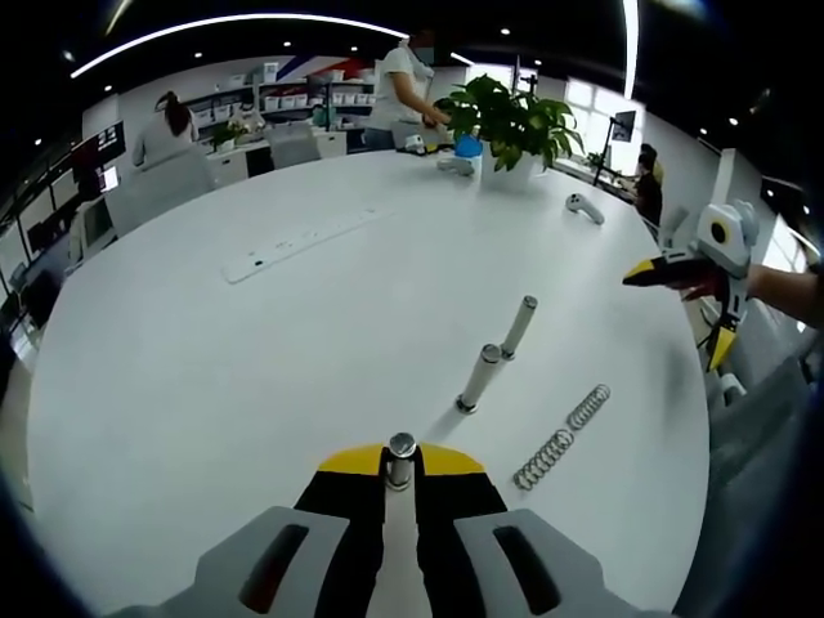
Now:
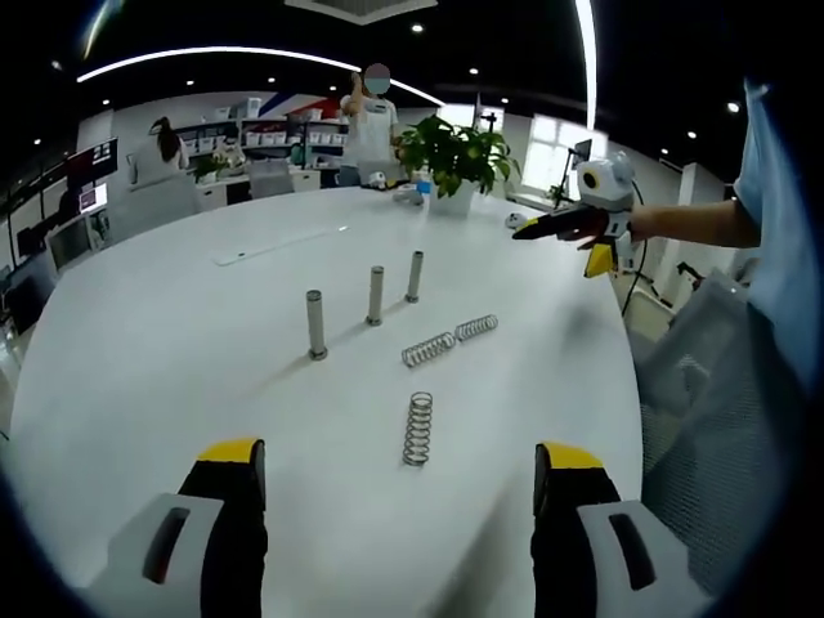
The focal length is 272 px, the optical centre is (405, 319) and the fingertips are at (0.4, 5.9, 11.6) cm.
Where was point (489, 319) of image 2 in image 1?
[600, 391]
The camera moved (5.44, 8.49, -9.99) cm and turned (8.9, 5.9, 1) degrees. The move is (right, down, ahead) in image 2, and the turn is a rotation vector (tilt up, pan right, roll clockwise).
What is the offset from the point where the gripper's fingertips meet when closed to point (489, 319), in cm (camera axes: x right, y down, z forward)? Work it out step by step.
In image 1: (600, 391)
Lens distortion: too large to triangulate
Depth by eye ≈ 27.8 cm
Right of the camera ≈ 8.9 cm
Down from the camera ≈ 0.1 cm
From the fingertips = (right, down, depth) - fingertips = (8.9, 0.1, 27.8) - (0.4, 5.9, 11.6) = (8.5, -5.8, 16.2) cm
Between the fingers? no
